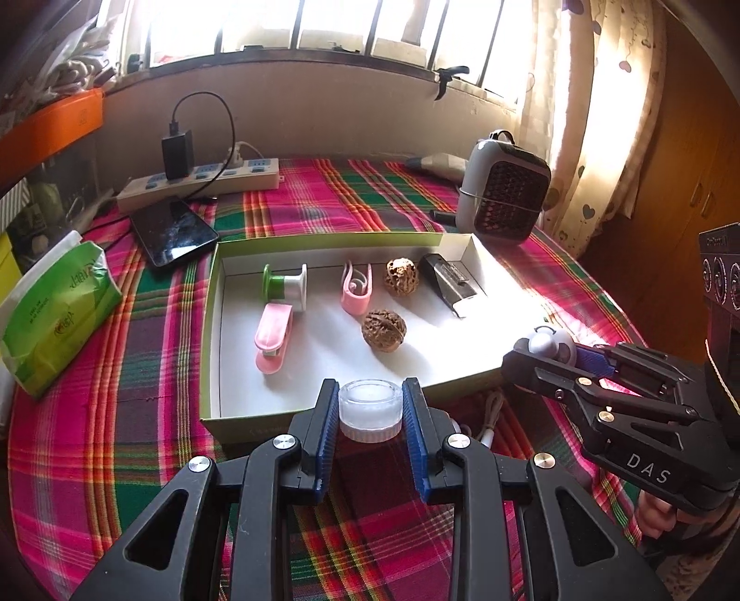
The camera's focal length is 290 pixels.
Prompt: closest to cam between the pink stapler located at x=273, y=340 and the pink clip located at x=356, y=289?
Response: pink stapler

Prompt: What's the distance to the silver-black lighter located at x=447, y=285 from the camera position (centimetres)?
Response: 23.7

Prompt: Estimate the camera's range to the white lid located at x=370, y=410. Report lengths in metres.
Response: 0.109

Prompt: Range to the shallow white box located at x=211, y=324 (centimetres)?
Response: 16.1

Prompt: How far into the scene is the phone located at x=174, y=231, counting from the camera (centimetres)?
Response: 24.3

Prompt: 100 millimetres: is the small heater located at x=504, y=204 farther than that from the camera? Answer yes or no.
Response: Yes.

